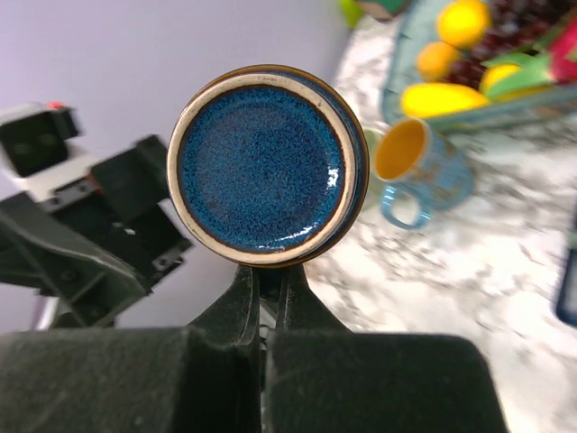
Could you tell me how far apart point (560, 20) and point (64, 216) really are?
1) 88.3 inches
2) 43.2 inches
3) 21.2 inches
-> 3
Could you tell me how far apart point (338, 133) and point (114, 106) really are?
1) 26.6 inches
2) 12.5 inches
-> 1
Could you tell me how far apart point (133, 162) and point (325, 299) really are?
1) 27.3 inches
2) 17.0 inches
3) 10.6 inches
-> 2
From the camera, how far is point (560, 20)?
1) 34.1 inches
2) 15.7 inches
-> 2
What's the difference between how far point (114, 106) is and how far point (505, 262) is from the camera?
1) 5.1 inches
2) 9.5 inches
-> 2
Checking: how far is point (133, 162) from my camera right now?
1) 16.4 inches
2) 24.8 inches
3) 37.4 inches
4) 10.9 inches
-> 4
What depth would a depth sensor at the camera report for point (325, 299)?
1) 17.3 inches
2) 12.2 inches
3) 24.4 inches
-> 3
